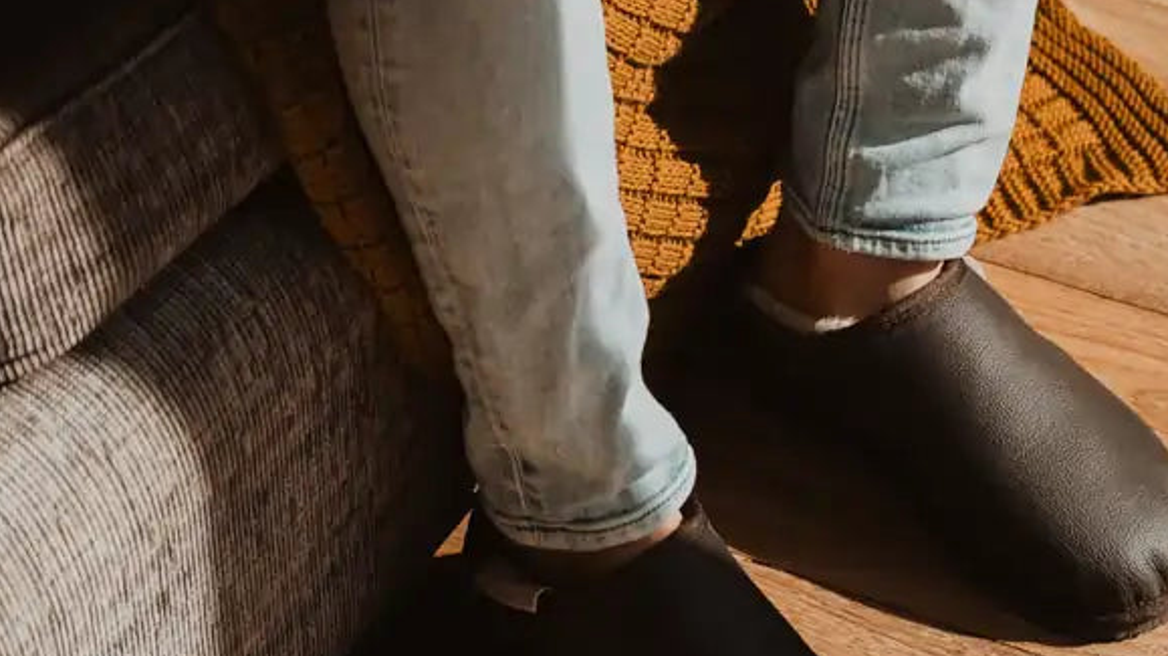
Comparing point (852, 566) and point (224, 61), the smaller distance from the camera belongs to point (224, 61).
The distance between the lens and the rolled jeans cuff near (610, 517) is 5 feet.
The distance between the camera and point (362, 122) comes out to 5 feet.
Point (362, 271) has a depth from the camera of 5 feet.
